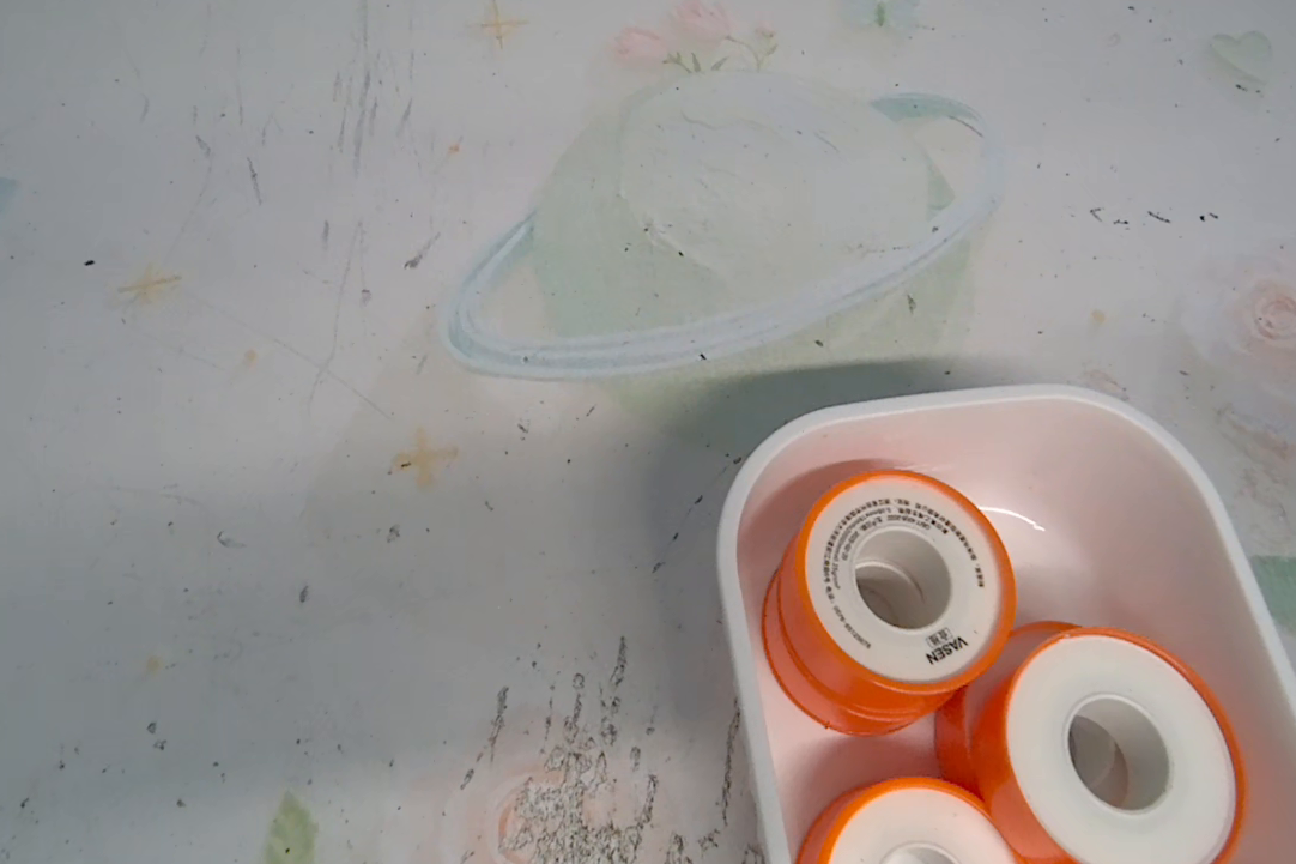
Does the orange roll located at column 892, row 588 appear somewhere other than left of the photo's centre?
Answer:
yes
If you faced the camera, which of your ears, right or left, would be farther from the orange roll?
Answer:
right
